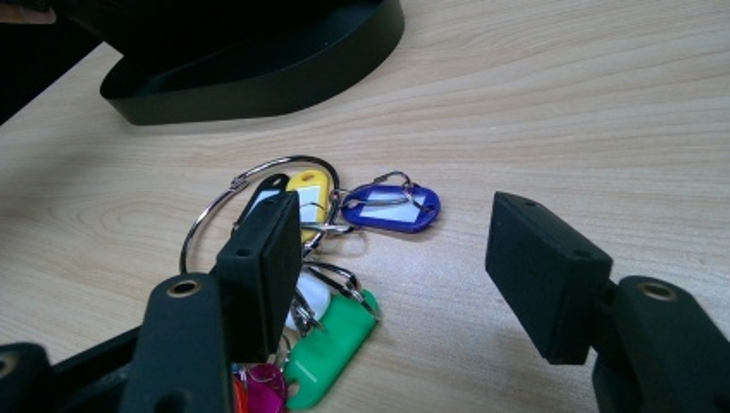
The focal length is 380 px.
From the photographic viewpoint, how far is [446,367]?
119 mm

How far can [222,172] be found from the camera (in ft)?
0.770

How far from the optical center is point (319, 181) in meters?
0.190

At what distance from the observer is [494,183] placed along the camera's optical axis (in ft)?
0.514

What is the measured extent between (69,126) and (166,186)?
0.247 meters

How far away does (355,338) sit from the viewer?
13.0cm

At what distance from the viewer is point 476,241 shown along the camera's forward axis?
0.143 m

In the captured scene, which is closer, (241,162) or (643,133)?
(643,133)

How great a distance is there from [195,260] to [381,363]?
11.6cm

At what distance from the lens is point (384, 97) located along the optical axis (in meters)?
0.224

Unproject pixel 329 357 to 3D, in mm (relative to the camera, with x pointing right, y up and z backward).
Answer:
(-12, -52, -128)

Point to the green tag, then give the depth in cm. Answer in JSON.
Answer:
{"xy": [333, 350], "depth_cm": 12.9}

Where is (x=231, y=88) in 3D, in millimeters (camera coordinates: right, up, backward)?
(-87, 77, -244)

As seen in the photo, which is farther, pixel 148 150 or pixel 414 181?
pixel 148 150

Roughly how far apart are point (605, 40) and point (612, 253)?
126mm

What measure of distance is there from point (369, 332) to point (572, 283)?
0.078m

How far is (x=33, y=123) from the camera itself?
454 mm

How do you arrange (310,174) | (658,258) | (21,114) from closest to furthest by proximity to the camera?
(658,258)
(310,174)
(21,114)
